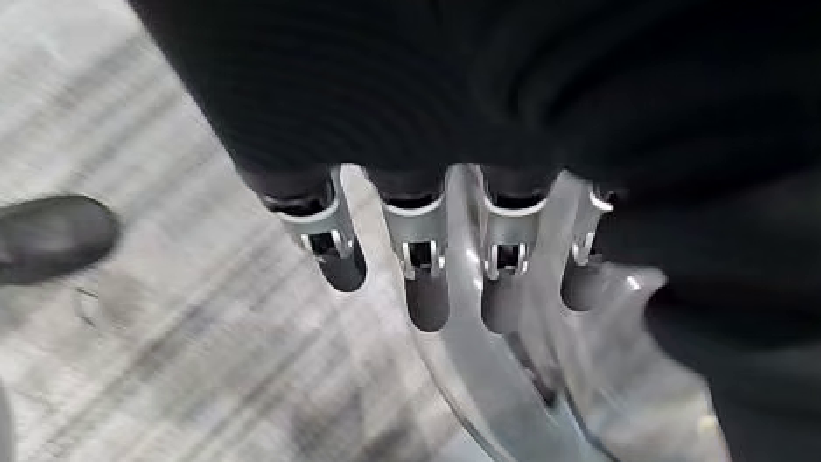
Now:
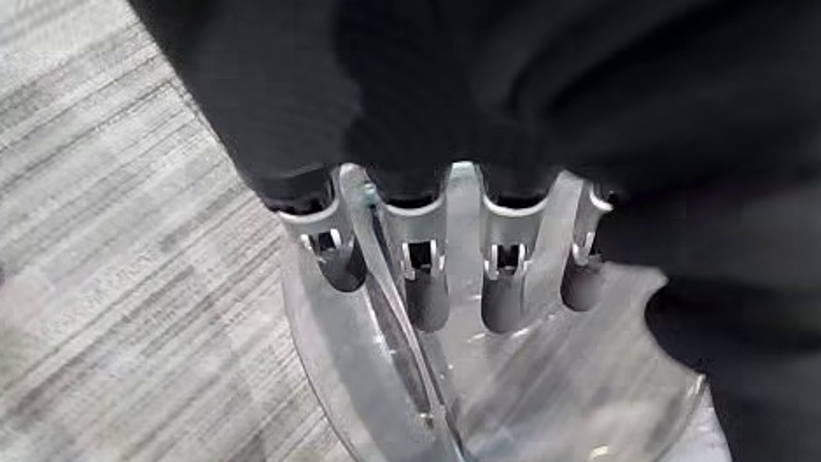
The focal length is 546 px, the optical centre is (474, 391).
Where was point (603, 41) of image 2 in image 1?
on the gripper
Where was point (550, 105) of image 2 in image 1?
on the gripper
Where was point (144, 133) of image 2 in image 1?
hidden
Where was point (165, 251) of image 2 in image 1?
hidden
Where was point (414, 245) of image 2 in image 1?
on the gripper
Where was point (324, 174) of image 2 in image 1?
on the gripper
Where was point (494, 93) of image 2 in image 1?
on the gripper
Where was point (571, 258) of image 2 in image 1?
on the gripper
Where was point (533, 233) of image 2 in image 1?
on the gripper
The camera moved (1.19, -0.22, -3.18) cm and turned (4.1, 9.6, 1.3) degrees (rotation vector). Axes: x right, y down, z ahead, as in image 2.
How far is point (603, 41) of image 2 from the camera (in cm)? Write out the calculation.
Match in image 1: it moves with the camera, so can't triangulate
Depth by eye: about 5.3 cm
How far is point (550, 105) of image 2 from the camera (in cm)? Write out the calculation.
Match in image 1: it moves with the camera, so can't triangulate
Depth by eye: about 6.2 cm
